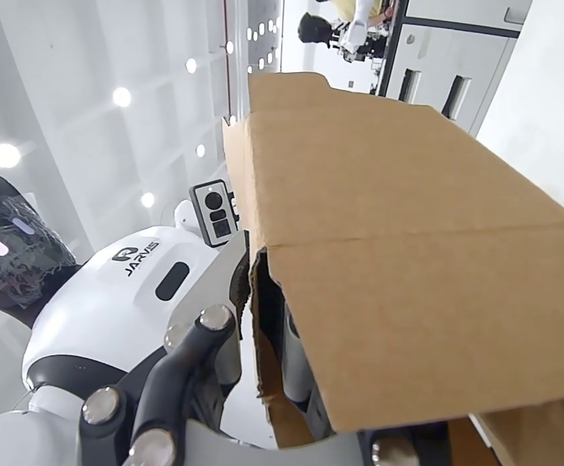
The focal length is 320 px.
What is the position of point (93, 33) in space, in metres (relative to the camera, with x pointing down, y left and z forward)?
(-2.347, 2.234, 3.723)

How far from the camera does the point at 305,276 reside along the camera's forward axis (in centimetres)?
7.5

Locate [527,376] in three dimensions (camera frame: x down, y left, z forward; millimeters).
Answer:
(28, -48, 59)

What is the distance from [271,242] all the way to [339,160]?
4.2 cm

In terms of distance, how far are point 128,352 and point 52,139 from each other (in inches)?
153.54

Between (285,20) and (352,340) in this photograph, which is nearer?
(352,340)

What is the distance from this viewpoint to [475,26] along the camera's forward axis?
0.781 metres

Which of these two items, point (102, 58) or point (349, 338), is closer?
point (349, 338)

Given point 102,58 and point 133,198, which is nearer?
point 102,58

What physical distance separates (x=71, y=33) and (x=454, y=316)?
4.714 meters

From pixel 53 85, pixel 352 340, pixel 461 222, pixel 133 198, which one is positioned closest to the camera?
pixel 352 340

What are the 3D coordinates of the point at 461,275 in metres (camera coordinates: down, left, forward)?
(0.010, -0.043, 0.075)

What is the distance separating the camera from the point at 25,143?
3.241 metres

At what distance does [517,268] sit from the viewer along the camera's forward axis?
77mm

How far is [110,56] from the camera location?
3.973 meters

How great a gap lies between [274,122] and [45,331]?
445mm

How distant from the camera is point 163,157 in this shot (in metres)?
5.007

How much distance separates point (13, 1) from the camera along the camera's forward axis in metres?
2.864

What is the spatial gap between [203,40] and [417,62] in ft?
18.857

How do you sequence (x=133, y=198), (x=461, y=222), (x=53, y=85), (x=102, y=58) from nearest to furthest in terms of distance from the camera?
(x=461, y=222), (x=53, y=85), (x=102, y=58), (x=133, y=198)

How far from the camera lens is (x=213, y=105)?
19.936 ft

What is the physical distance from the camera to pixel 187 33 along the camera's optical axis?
5189 millimetres

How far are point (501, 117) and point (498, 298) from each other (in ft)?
2.250
